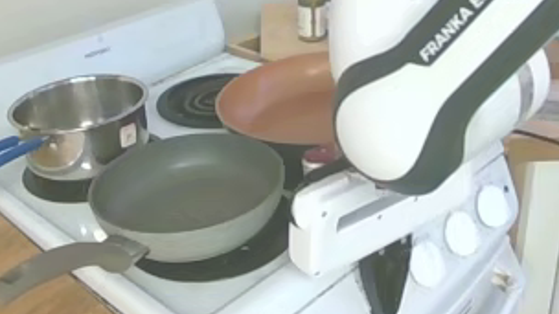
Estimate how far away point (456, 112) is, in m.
0.43
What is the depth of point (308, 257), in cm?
60.7
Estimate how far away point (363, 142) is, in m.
0.48
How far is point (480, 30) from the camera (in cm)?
41.3
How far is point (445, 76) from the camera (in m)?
0.43
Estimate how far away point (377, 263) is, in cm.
66.2
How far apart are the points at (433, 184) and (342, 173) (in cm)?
15.7
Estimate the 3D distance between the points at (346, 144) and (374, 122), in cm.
3.5
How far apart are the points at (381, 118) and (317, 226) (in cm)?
17.2
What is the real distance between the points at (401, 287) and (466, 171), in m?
0.13
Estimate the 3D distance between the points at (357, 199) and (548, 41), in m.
0.26
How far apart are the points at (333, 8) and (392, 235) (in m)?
0.22
